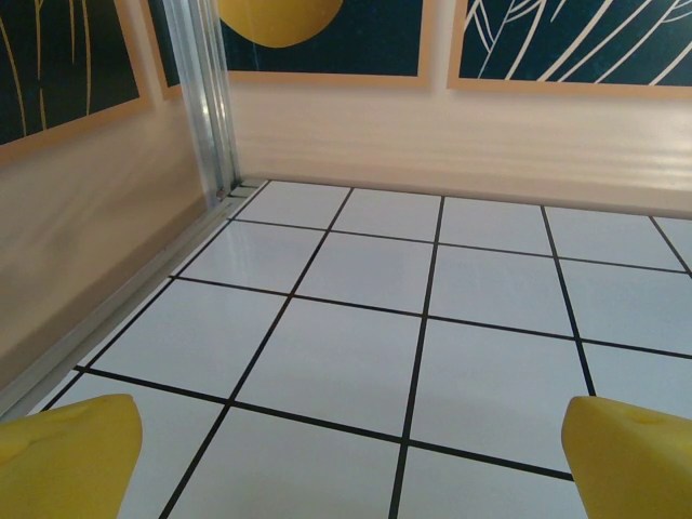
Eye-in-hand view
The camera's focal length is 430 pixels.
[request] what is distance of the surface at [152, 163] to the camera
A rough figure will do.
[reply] It's about 17 inches away.
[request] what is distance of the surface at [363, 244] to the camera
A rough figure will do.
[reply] It's about 15 inches away.
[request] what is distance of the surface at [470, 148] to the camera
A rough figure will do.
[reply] It's about 18 inches away.
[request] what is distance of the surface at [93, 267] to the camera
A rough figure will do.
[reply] It's about 15 inches away.
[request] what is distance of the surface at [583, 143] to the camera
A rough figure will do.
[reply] It's about 17 inches away.
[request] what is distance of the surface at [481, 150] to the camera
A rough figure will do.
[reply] It's about 18 inches away.
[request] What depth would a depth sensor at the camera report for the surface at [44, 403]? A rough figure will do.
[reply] The surface at [44, 403] sits about 10 inches away.
